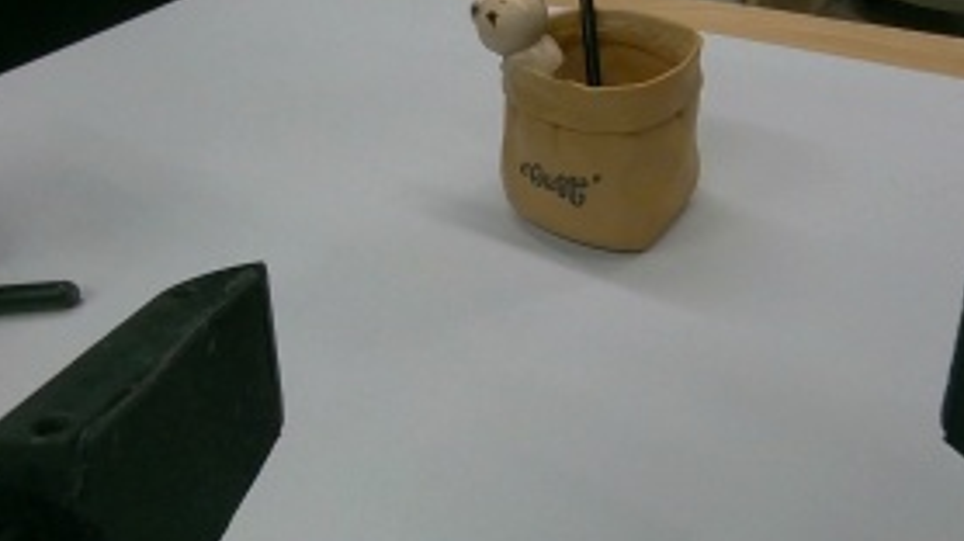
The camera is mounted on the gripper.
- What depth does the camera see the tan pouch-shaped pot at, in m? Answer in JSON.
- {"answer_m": 0.284}
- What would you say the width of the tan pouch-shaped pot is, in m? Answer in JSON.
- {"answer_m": 0.075}
